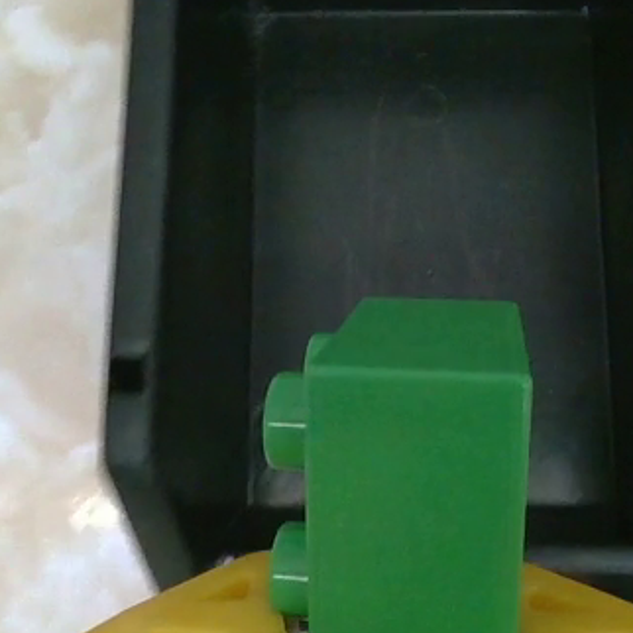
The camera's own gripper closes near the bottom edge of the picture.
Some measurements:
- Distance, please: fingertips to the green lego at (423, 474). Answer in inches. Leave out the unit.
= 1.4
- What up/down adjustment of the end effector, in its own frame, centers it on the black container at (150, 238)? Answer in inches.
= 1.0 up
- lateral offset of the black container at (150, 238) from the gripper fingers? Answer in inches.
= 1.7 to the left
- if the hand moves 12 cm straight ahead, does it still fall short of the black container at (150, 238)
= no
